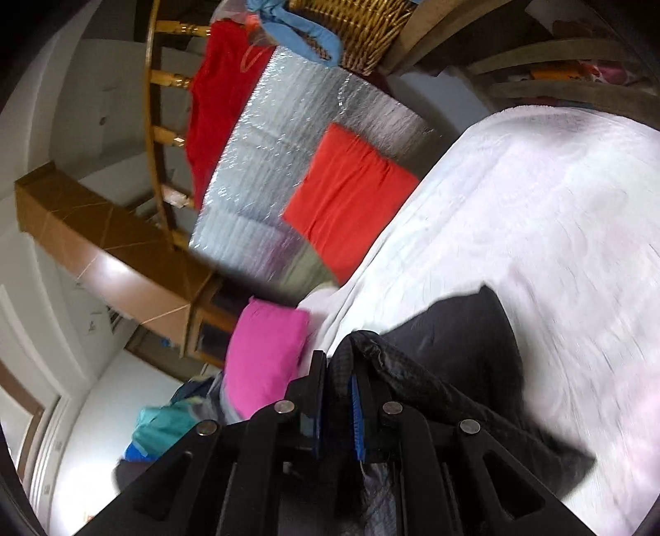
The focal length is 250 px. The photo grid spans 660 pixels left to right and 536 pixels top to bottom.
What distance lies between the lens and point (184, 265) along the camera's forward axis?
111.4 cm

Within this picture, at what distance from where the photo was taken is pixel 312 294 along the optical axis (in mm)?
783

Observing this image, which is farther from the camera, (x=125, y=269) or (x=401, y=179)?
(x=125, y=269)

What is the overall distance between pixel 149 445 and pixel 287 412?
1.117 meters

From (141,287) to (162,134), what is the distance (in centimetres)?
71.4

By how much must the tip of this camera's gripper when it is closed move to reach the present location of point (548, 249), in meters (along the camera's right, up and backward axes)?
(0.222, 0.078, -0.062)

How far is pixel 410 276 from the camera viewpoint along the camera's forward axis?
16.44 inches

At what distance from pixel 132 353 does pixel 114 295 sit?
4193mm

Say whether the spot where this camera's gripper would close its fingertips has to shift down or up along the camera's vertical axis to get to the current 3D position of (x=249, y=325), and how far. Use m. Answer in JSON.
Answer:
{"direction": "down", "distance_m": 0.065}

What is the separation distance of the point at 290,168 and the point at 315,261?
41.2 cm

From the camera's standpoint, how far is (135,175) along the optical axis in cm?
235.5

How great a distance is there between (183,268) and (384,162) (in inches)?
40.10

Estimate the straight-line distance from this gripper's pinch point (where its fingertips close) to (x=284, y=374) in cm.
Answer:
49.2

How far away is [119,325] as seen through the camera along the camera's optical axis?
361.7 centimetres

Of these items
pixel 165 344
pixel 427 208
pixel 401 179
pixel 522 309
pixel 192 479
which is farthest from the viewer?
pixel 165 344

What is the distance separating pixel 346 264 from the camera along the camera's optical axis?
2.472ft

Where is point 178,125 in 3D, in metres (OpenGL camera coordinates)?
(-0.696, 0.745, -0.817)

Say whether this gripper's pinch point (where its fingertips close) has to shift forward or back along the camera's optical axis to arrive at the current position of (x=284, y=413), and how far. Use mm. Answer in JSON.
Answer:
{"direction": "back", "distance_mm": 56}

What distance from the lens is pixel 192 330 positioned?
1.065m

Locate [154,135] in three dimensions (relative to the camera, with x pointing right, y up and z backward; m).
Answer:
(-0.814, 0.709, -0.788)

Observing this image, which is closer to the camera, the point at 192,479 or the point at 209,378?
the point at 192,479

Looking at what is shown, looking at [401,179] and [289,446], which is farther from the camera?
[401,179]

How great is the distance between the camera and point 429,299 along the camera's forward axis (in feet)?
1.130

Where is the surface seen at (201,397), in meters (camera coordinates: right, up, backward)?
(-0.591, -0.482, -0.968)

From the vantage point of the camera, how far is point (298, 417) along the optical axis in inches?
2.90

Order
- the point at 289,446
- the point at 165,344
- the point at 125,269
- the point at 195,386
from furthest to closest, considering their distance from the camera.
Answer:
the point at 165,344
the point at 195,386
the point at 125,269
the point at 289,446

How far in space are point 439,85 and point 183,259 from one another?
4.436ft
